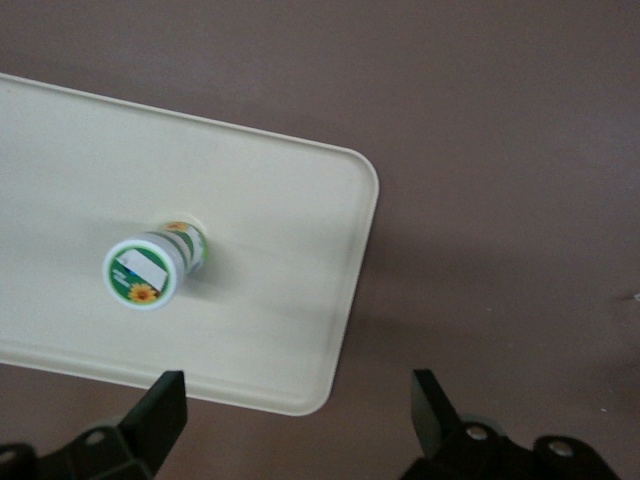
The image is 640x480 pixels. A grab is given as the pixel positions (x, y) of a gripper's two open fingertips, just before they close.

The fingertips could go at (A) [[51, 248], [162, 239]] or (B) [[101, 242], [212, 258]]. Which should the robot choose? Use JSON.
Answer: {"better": "B", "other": "finger_hits_object"}

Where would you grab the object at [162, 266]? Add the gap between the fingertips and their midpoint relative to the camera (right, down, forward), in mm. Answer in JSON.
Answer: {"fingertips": [[125, 224], [186, 301]], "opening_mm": 76, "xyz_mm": [-133, 18, 305]}

